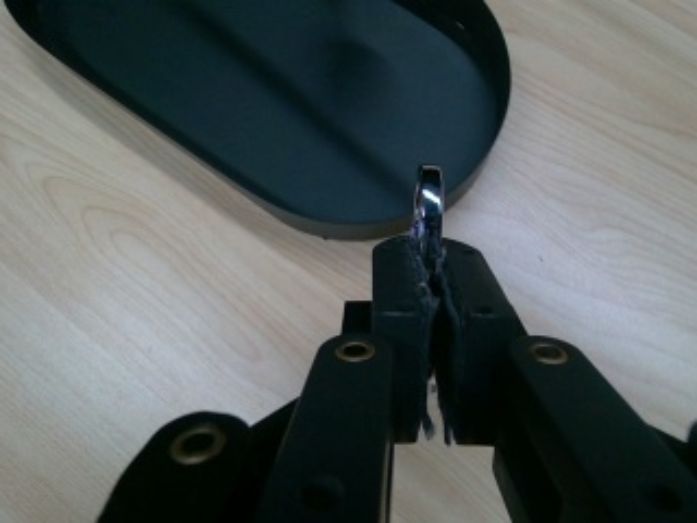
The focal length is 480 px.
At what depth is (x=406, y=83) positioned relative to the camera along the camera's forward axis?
0.848ft

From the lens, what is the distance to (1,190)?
0.27 m

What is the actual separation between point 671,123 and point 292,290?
0.22m

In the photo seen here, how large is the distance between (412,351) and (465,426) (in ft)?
0.05

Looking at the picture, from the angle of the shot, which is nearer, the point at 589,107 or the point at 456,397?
the point at 456,397

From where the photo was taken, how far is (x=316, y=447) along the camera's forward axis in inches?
2.16

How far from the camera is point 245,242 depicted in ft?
0.81

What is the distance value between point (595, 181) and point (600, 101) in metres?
0.05

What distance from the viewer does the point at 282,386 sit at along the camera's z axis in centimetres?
23.0

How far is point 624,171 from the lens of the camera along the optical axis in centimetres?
23.8

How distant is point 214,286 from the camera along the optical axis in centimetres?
24.5

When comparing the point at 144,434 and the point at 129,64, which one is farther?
the point at 129,64

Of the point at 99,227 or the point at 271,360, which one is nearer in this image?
the point at 271,360

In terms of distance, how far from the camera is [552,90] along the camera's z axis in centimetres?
25.2

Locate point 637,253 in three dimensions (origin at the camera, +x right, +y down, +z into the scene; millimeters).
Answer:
(146, -4, 227)

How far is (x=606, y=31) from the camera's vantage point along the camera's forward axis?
0.845 feet

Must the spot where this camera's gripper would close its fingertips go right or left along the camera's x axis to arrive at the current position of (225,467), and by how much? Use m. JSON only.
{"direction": "left", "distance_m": 0.032}

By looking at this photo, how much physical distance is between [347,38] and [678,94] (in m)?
0.19

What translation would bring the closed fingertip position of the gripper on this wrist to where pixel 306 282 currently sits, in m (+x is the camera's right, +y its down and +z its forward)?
(-0.038, 0.004, 0.129)

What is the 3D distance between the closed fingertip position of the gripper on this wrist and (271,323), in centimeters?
14.0

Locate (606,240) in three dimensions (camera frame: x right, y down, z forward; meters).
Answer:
(0.131, -0.011, 0.230)

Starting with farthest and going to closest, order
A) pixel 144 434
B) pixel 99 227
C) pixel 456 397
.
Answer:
pixel 99 227 → pixel 144 434 → pixel 456 397

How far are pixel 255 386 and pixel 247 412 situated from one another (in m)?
0.01

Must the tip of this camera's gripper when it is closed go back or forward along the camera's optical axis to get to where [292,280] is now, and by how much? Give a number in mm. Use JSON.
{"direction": "forward", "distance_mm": 130}

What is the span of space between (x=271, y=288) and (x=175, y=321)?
0.164 feet

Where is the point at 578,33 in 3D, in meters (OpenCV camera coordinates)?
(0.131, -0.130, 0.259)

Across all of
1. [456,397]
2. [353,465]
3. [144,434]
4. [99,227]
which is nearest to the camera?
[353,465]
